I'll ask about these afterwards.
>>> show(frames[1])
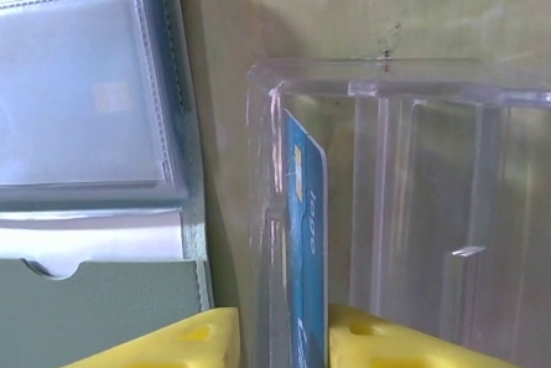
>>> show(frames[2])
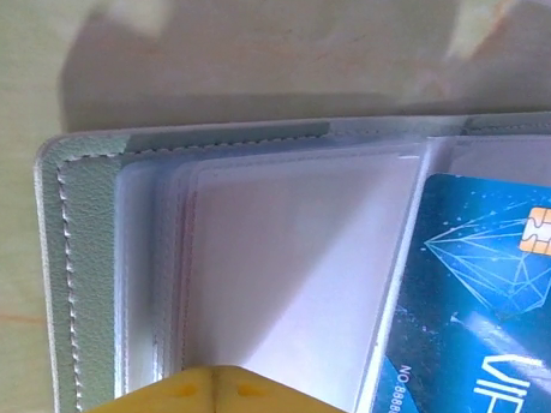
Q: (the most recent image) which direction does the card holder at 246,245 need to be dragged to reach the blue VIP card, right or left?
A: right
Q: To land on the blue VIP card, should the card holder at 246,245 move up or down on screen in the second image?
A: down
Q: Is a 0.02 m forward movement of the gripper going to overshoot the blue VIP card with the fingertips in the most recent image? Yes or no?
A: yes
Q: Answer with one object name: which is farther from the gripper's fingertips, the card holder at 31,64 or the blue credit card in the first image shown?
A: the card holder
